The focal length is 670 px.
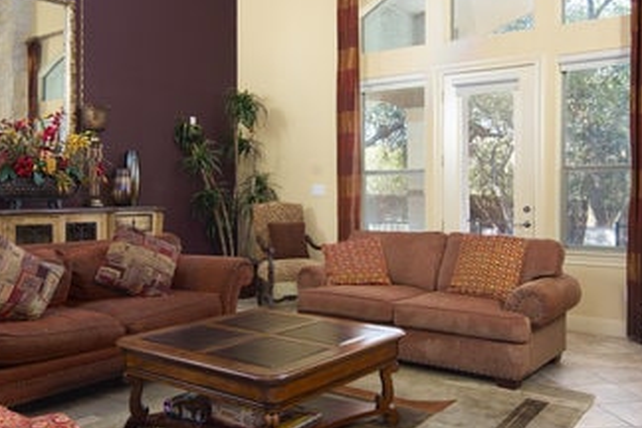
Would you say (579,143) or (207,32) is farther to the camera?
(207,32)

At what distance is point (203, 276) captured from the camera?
461 cm

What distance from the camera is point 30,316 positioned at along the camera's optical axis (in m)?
3.66

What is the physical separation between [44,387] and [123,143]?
334 cm

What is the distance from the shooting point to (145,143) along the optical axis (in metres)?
6.63

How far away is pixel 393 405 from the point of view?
3366 mm

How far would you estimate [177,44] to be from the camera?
6887mm

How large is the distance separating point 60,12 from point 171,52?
1.30 m

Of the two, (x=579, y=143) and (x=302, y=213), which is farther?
(x=302, y=213)

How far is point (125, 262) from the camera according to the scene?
4.33 metres

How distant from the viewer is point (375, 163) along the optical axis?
266 inches

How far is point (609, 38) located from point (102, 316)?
4185 mm

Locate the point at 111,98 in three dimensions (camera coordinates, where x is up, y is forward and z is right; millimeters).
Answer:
(1100, 6263, -1968)

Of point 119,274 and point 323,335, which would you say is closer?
point 323,335

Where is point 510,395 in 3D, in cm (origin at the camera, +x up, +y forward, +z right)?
(-98, 380, 104)

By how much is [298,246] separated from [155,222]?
1.44 m

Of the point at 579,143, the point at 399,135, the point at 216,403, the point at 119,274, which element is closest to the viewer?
the point at 216,403

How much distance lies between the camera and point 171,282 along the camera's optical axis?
4.61 meters

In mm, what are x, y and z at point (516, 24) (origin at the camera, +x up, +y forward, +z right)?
(1649, 5661, 1701)

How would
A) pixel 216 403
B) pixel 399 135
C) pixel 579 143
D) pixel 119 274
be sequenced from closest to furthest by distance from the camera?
pixel 216 403
pixel 119 274
pixel 579 143
pixel 399 135

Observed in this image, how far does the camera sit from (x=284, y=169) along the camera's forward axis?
24.1ft

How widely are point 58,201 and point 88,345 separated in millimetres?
2209

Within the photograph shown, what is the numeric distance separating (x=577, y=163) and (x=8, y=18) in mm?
4802
